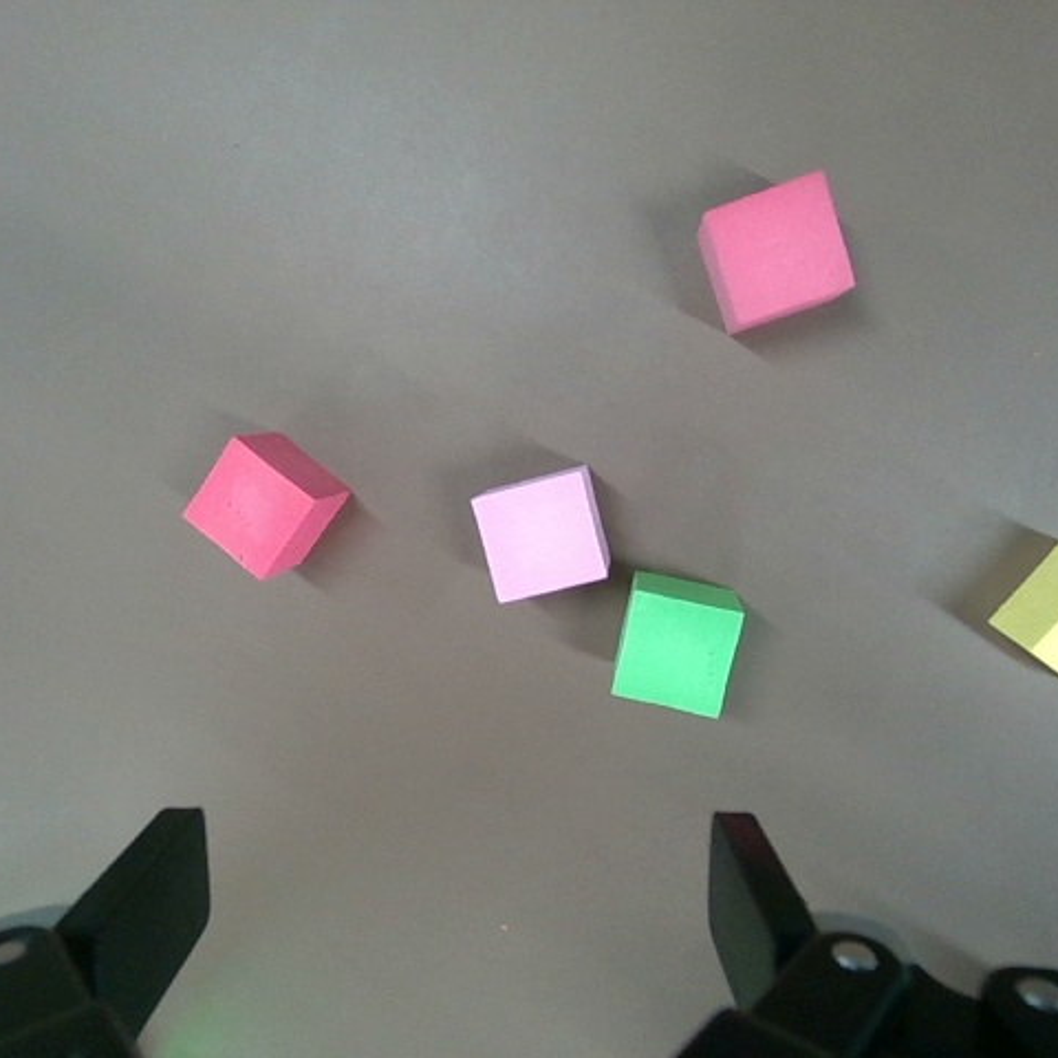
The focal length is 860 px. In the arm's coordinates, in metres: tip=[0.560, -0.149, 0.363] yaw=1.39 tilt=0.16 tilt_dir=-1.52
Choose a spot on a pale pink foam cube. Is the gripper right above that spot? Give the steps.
Pale pink foam cube: at (541, 527)
Where the gripper would land: (578, 582)
Gap right in the image ≈ -0.020 m
Gap up in the image ≈ 0.030 m
Image right, in the arm's axes = (cos(yaw), sin(yaw)) = (cos(1.39), sin(1.39)) = (0.180, 0.984)
Image up, in the arm's axes = (-sin(yaw), cos(yaw)) = (-0.984, 0.180)
Move = gap right × image right + gap up × image up = -0.020 × (0.180, 0.984) + 0.030 × (-0.984, 0.180) = (-0.033, -0.014) m
New position = tip + move = (0.560, -0.149) + (-0.033, -0.014) = (0.527, -0.163) m
Distance to move = √((-0.033)² + (-0.014)²) = 0.036 m
Lined up (within 0.02 m)? 0.036 ≥ 0.02, so no
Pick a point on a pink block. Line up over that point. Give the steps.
Pink block: at (772, 247)
Where the gripper would land: (578, 582)
Gap right in the image ≈ 0.100 m
Gap up in the image ≈ 0.170 m
Image right, in the arm's axes = (cos(yaw), sin(yaw)) = (cos(1.39), sin(1.39)) = (0.180, 0.984)
Image up, in the arm's axes = (-sin(yaw), cos(yaw)) = (-0.984, 0.180)
Move = gap right × image right + gap up × image up = 0.100 × (0.180, 0.984) + 0.170 × (-0.984, 0.180) = (-0.149, 0.129) m
New position = tip + move = (0.560, -0.149) + (-0.149, 0.129) = (0.411, -0.020) m
Distance to move = √((-0.149)² + 0.129²) = 0.197 m
Lined up before moving (within 0.02 m)? 0.197 ≥ 0.02, so no
